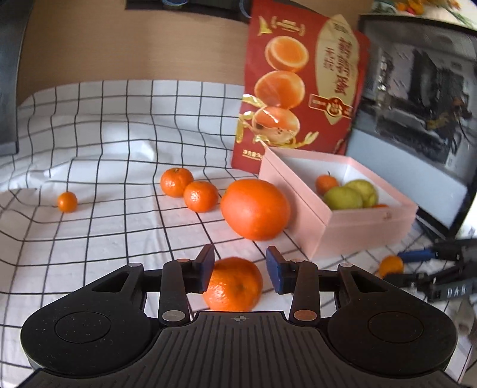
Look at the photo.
Q1. Knock the big orange at (255, 209) into the mandarin at (174, 179): which way does the mandarin at (174, 179) go on camera, right or left?
A1. left

Q2. Hauling the mandarin at (174, 179) over to the big orange at (255, 209), which side of the mandarin at (174, 179) is the trailing side, left or right?
A2. left

